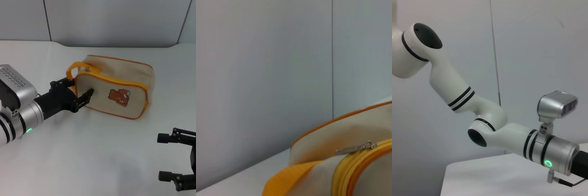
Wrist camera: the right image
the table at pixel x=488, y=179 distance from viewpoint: 68 centimetres
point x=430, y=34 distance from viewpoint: 50 centimetres
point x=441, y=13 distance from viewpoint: 80 centimetres
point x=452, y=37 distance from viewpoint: 81 centimetres
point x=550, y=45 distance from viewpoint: 83 centimetres
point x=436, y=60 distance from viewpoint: 50 centimetres
